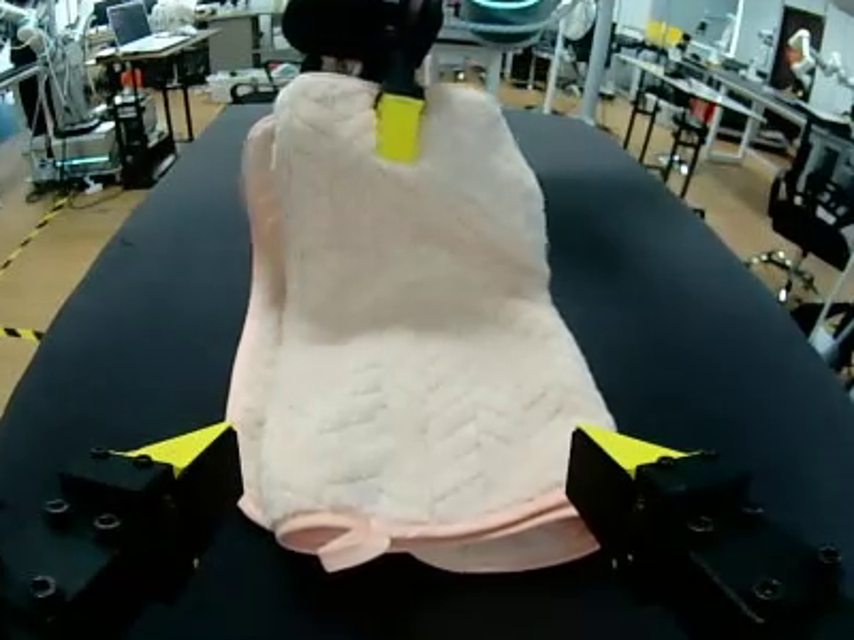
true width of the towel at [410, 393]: 8.4 inches.
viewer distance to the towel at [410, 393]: 9.2 inches.
